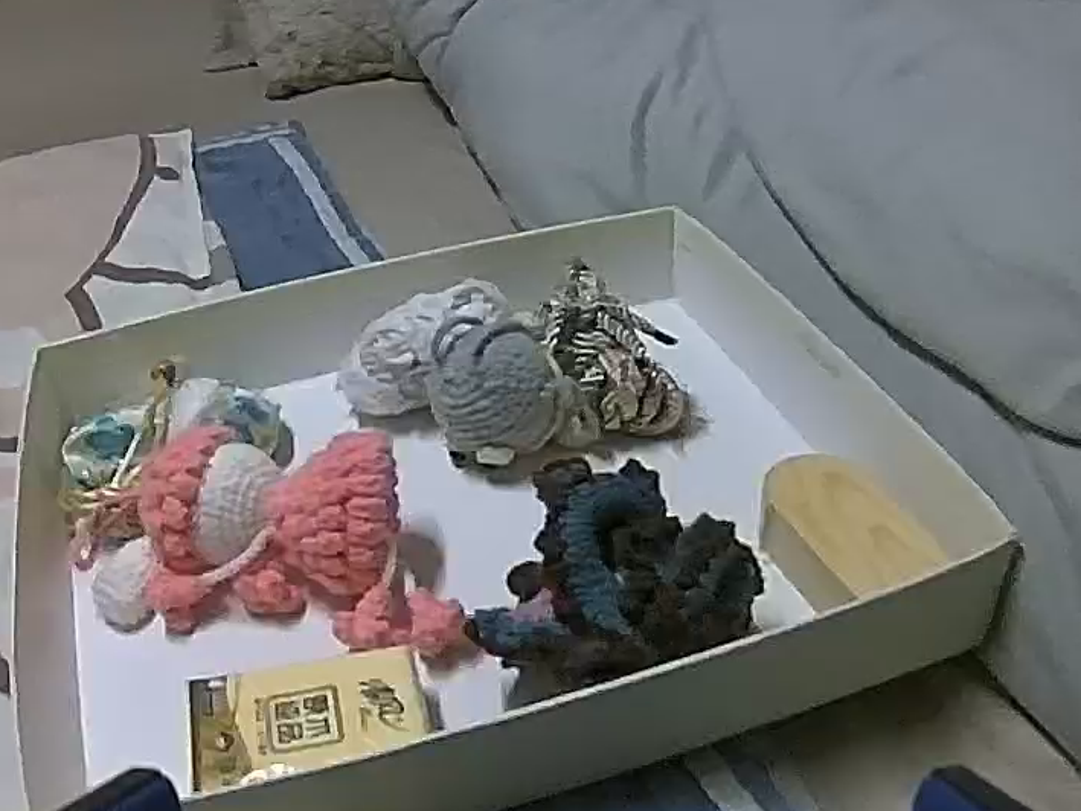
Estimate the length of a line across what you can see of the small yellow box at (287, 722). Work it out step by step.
Physical size ≈ 7.5 cm
Endpoints: (190, 739), (435, 698)
Size in pixels = √((435 - 190)² + (739 - 698)²) = 248 px
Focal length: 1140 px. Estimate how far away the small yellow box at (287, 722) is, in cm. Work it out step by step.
Depth = focal length · physical size / size in pixels = 1140 · 7.5 / 248 = 34.5 cm
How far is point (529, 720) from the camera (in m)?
0.302
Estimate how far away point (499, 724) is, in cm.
29.8
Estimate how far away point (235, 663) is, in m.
0.379
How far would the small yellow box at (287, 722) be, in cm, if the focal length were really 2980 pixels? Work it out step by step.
Depth = focal length · physical size / size in pixels = 2980 · 7.5 / 248 = 90.1 cm
